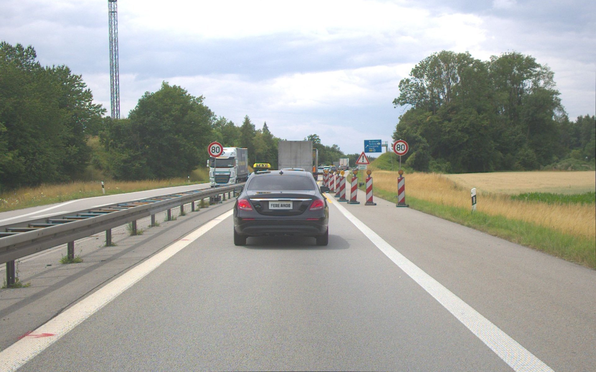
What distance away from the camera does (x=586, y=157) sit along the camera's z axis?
17404 mm

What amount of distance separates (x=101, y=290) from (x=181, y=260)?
4190 millimetres

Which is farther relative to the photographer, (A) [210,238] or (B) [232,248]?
(A) [210,238]

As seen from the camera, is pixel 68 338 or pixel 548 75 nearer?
pixel 68 338

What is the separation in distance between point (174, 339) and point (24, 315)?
2310mm

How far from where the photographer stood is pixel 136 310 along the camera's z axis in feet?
36.2

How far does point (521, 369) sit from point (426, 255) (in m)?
10.2

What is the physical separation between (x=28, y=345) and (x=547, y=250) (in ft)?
40.7

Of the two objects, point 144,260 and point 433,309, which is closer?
point 433,309

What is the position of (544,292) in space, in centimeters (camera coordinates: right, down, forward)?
(302, 133, 1293)

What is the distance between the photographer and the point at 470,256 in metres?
18.1

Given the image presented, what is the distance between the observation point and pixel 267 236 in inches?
754

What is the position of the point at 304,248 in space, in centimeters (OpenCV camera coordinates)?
(16, 120, 1949)

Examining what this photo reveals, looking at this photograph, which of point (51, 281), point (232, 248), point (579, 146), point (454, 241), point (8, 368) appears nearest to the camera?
point (8, 368)

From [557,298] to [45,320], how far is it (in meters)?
5.74

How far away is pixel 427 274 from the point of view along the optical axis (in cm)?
1496

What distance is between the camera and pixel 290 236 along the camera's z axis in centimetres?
1994

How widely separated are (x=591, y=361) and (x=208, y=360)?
2.95 meters

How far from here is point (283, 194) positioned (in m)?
19.0

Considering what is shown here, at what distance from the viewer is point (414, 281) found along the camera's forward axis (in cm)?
1402

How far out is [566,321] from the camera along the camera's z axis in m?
10.4

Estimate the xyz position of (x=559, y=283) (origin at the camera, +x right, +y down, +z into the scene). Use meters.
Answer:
(3.42, 1.31, 13.80)

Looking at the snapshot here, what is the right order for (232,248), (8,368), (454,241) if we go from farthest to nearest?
(454,241)
(232,248)
(8,368)
